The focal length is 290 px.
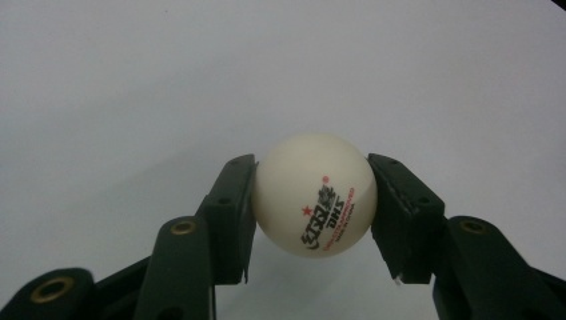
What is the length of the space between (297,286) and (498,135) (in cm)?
18.4

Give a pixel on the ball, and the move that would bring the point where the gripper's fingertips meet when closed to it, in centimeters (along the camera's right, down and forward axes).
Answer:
[315, 195], offset (-0.2, 0.1, -4.4)

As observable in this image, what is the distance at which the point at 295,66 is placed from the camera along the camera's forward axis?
0.205 meters

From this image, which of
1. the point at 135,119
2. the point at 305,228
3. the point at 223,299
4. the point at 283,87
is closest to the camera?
the point at 305,228

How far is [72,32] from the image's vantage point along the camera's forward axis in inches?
7.25

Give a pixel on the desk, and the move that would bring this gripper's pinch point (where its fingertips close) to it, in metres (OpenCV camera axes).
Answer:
[134, 80], offset (-0.101, -0.056, 0.063)

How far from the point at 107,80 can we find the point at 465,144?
23.7 centimetres

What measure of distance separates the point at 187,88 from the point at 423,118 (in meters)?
0.162

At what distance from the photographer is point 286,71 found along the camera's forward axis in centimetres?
20.1

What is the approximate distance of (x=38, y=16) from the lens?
18.5 centimetres

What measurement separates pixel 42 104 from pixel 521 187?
0.299 m

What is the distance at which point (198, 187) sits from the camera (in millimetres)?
154

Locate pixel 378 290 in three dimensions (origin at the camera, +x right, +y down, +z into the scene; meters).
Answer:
(0.049, 0.066, 0.147)

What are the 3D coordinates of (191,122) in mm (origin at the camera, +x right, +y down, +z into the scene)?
(-54, -23, 171)

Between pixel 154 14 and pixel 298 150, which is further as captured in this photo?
pixel 154 14

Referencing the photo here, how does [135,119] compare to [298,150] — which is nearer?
[298,150]

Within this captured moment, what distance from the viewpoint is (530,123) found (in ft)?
0.728

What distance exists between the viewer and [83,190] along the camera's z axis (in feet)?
0.469

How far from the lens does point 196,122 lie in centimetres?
17.1
